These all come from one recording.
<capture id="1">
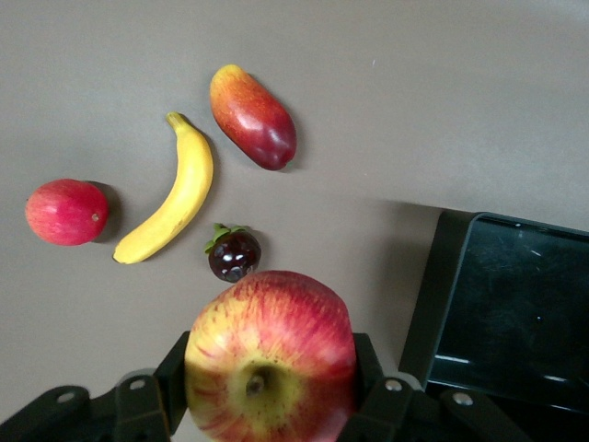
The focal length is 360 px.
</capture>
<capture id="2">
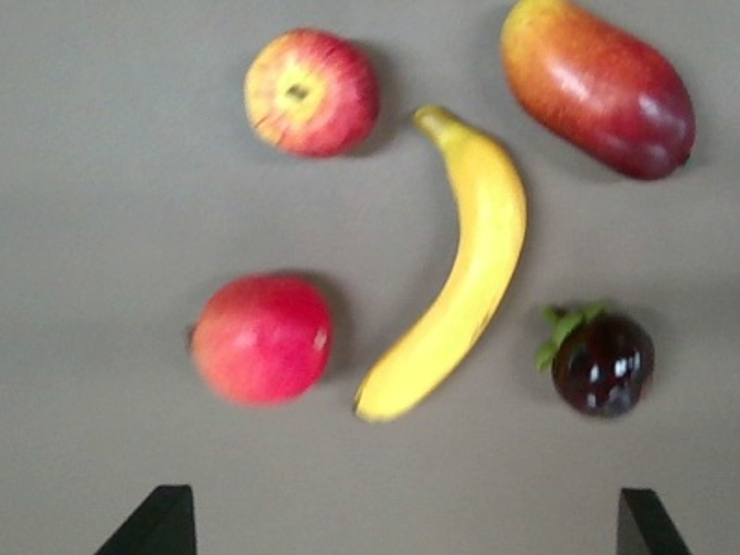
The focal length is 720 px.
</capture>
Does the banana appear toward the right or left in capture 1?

Left.

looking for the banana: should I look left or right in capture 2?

Right.

